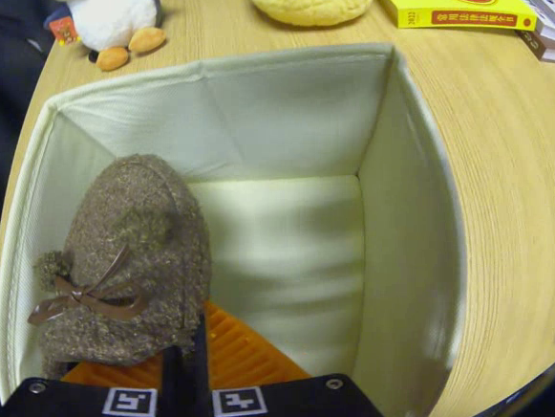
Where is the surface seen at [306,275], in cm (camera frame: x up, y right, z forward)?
(-6.4, 2.6, 25.8)

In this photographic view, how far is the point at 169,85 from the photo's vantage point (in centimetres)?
14.3

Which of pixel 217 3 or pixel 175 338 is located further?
pixel 217 3

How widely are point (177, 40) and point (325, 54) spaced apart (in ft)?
1.11

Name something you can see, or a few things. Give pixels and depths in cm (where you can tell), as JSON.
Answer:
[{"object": "brown fuzzy shoe", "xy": [129, 258]}, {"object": "wooden table", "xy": [511, 138]}, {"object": "open cream fabric storage box", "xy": [235, 101], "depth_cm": 16.4}, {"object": "plush penguin", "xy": [101, 5], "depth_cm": 27.0}]

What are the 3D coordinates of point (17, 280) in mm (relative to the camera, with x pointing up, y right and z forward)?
(-47, -125, 114)

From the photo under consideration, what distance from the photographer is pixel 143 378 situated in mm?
80

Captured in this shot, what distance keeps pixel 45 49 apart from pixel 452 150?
923 millimetres

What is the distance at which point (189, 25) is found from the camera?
0.38 m

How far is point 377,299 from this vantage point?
20.7 cm

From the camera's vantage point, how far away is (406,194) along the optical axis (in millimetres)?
159

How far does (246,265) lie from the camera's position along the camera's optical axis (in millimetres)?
265

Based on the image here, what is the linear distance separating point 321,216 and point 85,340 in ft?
0.69

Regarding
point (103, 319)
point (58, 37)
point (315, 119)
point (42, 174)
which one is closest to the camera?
point (103, 319)

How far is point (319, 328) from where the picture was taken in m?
0.25

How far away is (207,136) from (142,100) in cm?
5.5

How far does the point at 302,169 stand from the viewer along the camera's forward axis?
0.26 m

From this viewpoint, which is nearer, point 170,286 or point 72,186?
point 170,286
